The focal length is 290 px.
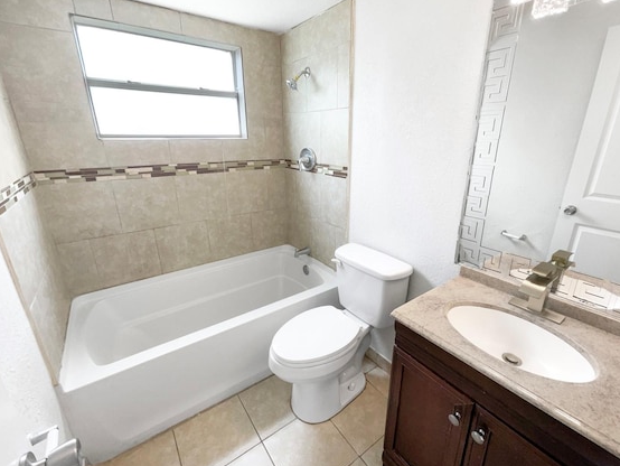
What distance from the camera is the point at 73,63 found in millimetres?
1614

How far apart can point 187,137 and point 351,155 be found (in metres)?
1.13

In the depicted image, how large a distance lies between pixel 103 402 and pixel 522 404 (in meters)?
1.58

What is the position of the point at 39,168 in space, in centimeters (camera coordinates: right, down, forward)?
(-141, -34, 165)

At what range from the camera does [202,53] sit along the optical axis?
2030mm

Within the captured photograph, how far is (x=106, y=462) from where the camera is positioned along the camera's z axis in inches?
55.7

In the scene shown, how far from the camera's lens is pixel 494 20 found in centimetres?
101

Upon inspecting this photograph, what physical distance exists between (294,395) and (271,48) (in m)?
2.27

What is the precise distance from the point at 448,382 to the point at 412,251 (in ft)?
2.38

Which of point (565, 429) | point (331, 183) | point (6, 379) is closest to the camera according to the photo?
point (565, 429)

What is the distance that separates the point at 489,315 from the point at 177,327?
1.93m

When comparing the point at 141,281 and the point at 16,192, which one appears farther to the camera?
the point at 141,281

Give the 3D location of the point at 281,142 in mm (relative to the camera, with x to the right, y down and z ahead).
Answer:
(-217, -721, 2365)

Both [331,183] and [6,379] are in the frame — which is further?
[331,183]

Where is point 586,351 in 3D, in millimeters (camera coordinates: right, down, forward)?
(796, 338, 798)

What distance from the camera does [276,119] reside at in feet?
7.53

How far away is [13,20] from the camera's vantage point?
4.77 ft

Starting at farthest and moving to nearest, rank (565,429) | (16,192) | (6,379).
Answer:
(16,192) > (6,379) > (565,429)

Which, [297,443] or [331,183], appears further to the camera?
[331,183]

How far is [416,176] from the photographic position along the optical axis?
54.8 inches

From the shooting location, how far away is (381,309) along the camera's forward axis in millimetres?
1518

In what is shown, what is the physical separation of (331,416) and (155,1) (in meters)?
2.44

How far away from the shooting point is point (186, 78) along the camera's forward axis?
2016 mm
